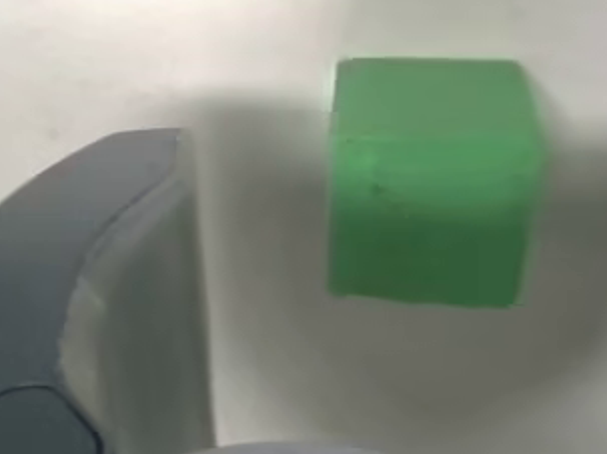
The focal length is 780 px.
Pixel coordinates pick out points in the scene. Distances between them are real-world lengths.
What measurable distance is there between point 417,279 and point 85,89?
9.5 centimetres

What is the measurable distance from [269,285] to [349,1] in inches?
3.33

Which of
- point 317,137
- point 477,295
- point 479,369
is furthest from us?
point 479,369

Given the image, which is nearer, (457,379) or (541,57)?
(541,57)

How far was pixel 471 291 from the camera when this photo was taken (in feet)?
0.555

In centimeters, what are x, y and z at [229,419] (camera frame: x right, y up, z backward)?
(-2.5, -6.3, -25.7)

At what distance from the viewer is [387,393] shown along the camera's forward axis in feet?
0.800

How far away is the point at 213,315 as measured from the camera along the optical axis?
232 millimetres

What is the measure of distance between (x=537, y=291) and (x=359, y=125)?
0.086 meters

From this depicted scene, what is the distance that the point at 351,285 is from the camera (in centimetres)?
17.0

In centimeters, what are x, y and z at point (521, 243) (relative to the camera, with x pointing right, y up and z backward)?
(4.2, -0.3, -16.2)

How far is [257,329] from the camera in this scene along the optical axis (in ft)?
0.768

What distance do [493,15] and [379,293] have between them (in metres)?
0.066

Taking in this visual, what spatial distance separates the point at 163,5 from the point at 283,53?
0.030 meters

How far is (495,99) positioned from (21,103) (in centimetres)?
11.7

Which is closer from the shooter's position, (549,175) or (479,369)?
(549,175)

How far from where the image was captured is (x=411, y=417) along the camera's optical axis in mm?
248

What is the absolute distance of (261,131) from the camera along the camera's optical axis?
197 mm

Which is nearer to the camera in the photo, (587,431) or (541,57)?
(541,57)

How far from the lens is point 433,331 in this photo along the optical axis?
229mm

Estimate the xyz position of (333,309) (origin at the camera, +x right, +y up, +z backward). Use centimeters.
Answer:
(0.8, -2.3, -22.7)

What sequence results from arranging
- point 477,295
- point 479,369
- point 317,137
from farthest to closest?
point 479,369 → point 317,137 → point 477,295

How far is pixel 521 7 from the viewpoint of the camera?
0.175 meters
